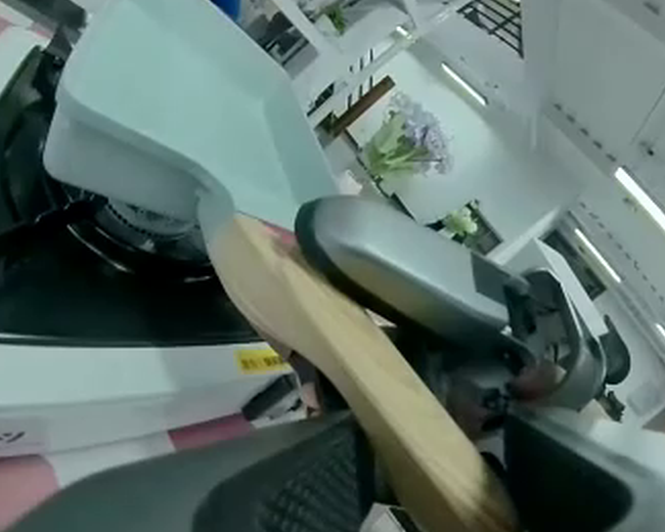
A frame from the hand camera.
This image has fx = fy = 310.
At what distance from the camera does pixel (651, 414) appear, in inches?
120.0 inches.
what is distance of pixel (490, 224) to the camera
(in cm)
399.8 centimetres.
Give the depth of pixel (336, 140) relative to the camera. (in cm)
451.3 centimetres.
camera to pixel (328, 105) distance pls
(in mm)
1418 millimetres.
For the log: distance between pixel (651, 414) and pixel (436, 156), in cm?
626.5 centimetres.
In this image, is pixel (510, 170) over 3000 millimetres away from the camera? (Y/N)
Y.
